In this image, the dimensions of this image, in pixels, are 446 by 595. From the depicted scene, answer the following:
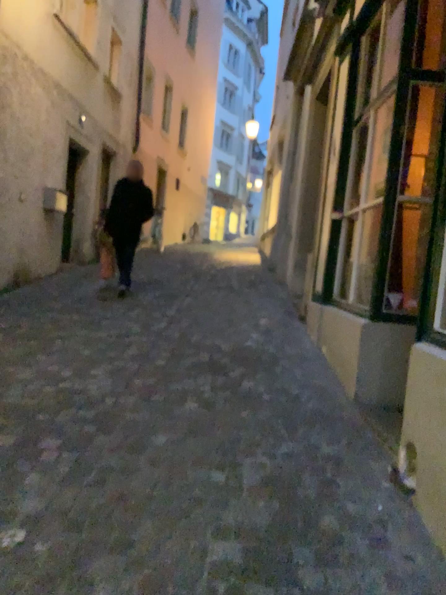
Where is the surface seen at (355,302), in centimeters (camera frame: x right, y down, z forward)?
(101, 8, 380)

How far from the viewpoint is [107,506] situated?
6.58ft

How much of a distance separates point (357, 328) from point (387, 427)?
2.72 ft

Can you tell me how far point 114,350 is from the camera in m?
4.04

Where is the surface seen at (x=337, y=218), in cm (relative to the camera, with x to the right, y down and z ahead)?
(101, -64, 441)

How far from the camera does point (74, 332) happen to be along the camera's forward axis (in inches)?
175

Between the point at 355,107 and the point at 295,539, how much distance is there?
3.49 metres

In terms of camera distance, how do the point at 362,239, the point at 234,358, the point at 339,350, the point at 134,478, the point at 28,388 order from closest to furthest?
the point at 134,478, the point at 28,388, the point at 339,350, the point at 234,358, the point at 362,239

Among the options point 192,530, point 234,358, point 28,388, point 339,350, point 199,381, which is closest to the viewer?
point 192,530

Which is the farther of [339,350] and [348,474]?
[339,350]

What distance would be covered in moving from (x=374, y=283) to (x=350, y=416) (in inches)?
38.8

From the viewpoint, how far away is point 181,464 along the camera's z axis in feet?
7.75

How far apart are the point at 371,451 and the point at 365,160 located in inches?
100

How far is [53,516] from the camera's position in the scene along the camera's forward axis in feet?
6.36

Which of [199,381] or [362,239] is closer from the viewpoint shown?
[199,381]

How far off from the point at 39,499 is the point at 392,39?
3770 millimetres

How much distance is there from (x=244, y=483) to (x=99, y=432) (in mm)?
868

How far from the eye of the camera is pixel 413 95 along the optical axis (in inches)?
169

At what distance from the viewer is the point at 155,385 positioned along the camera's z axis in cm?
337

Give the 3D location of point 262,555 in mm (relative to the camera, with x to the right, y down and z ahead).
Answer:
(142, 931, 1760)

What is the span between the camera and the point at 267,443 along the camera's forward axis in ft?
8.59

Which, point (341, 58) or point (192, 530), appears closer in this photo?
point (192, 530)

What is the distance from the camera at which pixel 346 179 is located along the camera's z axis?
434 centimetres
